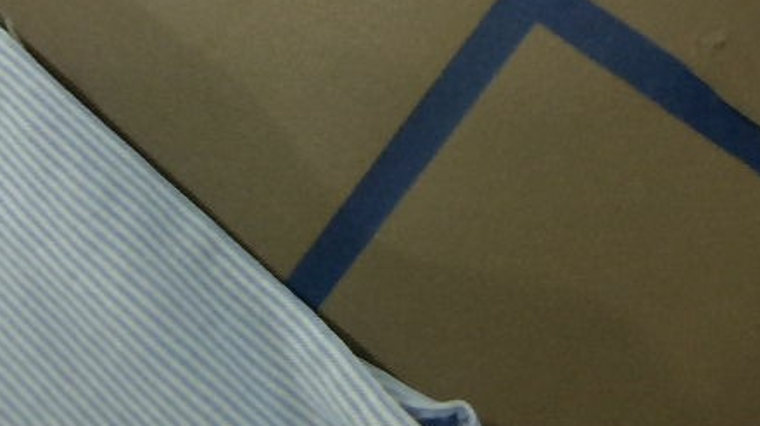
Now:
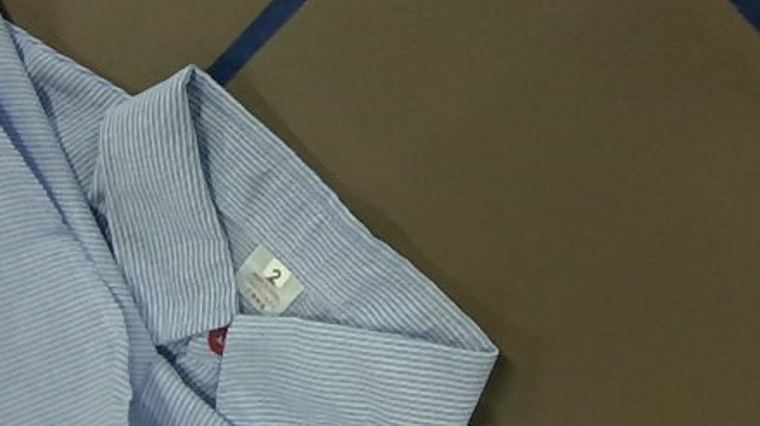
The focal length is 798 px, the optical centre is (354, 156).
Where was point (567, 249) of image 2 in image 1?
out of view
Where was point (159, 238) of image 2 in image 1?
out of view
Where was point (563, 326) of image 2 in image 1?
out of view
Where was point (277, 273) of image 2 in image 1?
out of view
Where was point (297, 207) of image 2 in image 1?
out of view
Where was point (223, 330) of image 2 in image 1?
out of view
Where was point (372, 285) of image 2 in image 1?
out of view
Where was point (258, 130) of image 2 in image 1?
out of view
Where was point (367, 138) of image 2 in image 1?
out of view
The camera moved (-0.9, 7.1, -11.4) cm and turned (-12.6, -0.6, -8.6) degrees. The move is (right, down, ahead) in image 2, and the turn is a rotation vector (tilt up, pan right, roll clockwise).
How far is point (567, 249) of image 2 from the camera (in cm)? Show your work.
Match in image 1: out of view, so can't triangulate
Depth: about 29.1 cm
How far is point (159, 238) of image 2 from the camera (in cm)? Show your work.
Match in image 1: out of view, so can't triangulate
Depth: about 33.2 cm
